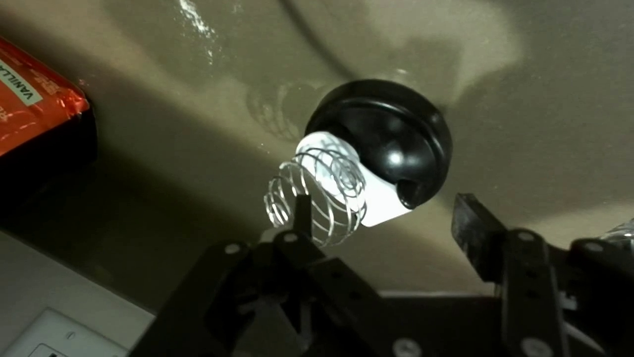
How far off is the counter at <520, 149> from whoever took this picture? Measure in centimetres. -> I'd say 21 cm.
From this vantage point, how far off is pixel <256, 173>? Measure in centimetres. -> 32 cm.
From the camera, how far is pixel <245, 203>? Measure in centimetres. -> Roughly 36 cm.
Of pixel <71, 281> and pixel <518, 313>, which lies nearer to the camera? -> Pixel <518, 313>, by the look of it.
